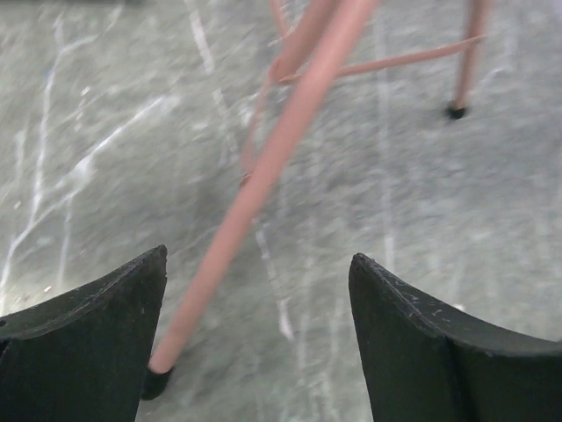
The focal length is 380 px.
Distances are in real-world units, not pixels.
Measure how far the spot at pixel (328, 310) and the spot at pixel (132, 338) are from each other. It's about 21.4 cm.
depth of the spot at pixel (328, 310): Looks like 30.4 cm.
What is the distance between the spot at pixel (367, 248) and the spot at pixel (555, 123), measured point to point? Around 37.5 cm, point to point.
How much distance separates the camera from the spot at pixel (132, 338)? 11.1 cm from the camera.
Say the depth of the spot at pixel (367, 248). It's 33.6 cm away.
